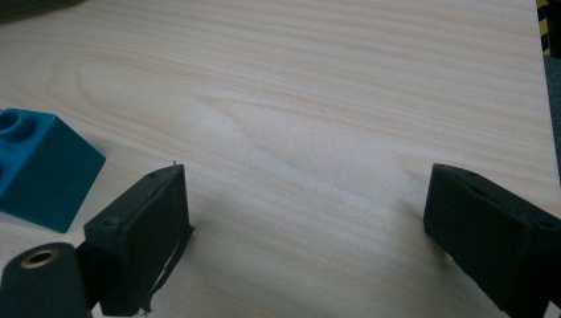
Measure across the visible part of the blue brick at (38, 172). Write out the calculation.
True size ~ 3.2 cm
Edges: (23, 218), (58, 118)
Size in pixels = sqrt((58 - 23)**2 + (218 - 118)**2) = 106 px
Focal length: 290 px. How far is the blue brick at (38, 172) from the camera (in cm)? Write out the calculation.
Depth = focal length * true size / size in pixels = 290 * 3.2 / 106 = 8.8 cm
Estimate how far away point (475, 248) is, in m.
0.070
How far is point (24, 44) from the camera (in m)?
0.154
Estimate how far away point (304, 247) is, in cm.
9.8
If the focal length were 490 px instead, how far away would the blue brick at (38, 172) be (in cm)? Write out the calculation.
Depth = focal length * true size / size in pixels = 490 * 3.2 / 106 = 14.8 cm
